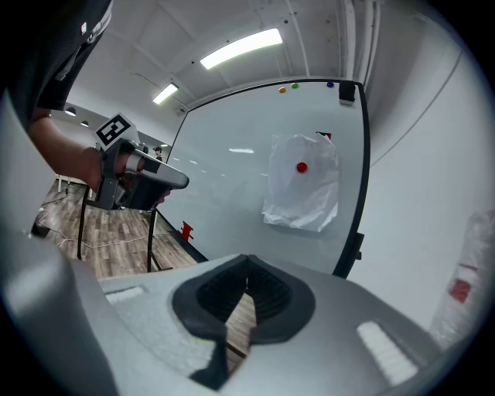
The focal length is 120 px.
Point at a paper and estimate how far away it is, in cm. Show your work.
Pixel: (302, 182)
Edge pixels: (267, 175), (338, 186)
Size in the image = sqrt((338 - 267)^2 + (186 - 175)^2) = 72 px
Actual size: about 21.4 cm
Depth = focal length * actual size / size in the image = 120 * 21.4 / 72 = 35.7 cm
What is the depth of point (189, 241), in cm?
55.0
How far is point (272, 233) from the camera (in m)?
0.352
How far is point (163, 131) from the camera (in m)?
3.300
